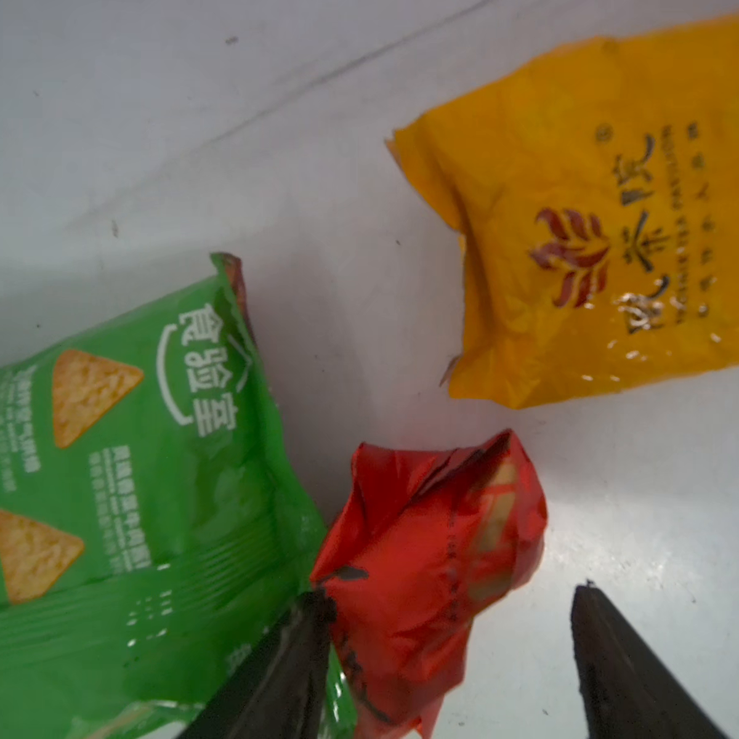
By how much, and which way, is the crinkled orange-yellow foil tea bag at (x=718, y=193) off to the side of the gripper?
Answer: 4.3 centimetres right
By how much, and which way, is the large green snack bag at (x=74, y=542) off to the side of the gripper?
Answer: 6.9 centimetres left
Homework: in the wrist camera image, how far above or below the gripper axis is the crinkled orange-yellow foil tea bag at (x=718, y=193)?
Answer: 8.2 centimetres up
